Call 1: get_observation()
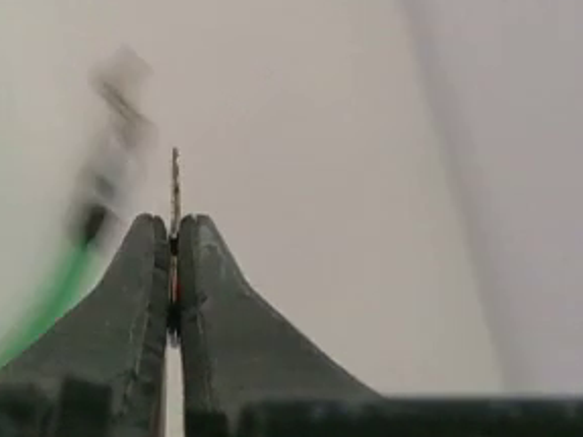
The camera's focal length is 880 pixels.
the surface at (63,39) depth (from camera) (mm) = 454
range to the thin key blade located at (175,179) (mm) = 513
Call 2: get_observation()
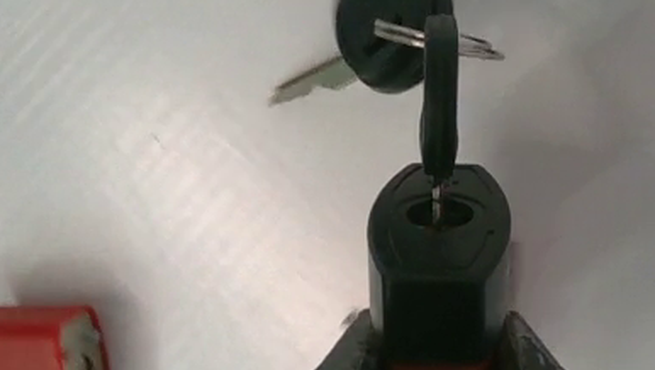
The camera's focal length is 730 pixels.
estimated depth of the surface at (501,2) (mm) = 155
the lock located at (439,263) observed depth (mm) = 106
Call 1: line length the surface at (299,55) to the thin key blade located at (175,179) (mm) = 167
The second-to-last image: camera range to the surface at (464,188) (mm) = 810
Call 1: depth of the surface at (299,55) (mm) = 630
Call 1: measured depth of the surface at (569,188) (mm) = 757
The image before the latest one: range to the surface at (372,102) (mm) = 703
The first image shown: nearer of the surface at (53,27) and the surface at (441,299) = surface at (53,27)
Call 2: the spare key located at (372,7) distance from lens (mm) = 136
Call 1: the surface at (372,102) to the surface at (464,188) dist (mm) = 153
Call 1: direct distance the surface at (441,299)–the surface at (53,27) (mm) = 429
